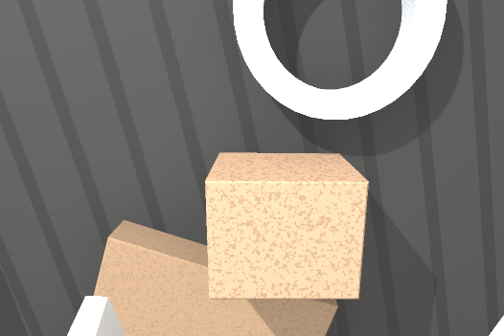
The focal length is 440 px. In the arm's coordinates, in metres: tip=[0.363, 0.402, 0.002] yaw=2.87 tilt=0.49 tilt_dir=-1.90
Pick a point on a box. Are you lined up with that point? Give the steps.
Box: pixel (285, 226)
Spot straight below the gripper: (287, 223)
Error right in the picture ≈ -0.001 m
Error up in the picture ≈ -0.001 m
Picture right, in the arm's axes = (cos(yaw), sin(yaw)) = (cos(2.87), sin(2.87)) = (-0.963, 0.268)
Picture up, in the arm's axes = (-sin(yaw), cos(yaw)) = (-0.268, -0.963)
Move = error right * picture right + error up * picture up = -0.001 * (-0.963, 0.268) + (-0.001) * (-0.268, -0.963) = (0.001, 0.001) m
Target = tip + move = (0.363, 0.402) + (0.001, 0.001) = (0.364, 0.403) m
Length of the move = sqrt(0.001^2 + 0.001^2) = 0.001 m
Lined up (within 0.02 m)? 0.001 < 0.02, so yes
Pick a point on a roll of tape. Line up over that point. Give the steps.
Roll of tape: pixel (392, 74)
Spot straight below the gripper: (287, 223)
Error right in the picture ≈ 0.056 m
Error up in the picture ≈ 0.064 m
Picture right, in the arm's axes = (cos(yaw), sin(yaw)) = (cos(2.87), sin(2.87)) = (-0.963, 0.268)
Picture up, in the arm's axes = (-sin(yaw), cos(yaw)) = (-0.268, -0.963)
Move = error right * picture right + error up * picture up = 0.056 * (-0.963, 0.268) + 0.064 * (-0.268, -0.963) = (-0.071, -0.047) m
Target = tip + move = (0.363, 0.402) + (-0.071, -0.047) = (0.292, 0.355) m
Length of the move = sqrt((-0.071)^2 + (-0.047)^2) = 0.085 m
Lined up already (within 0.02 m)? 0.085 >= 0.02, so no
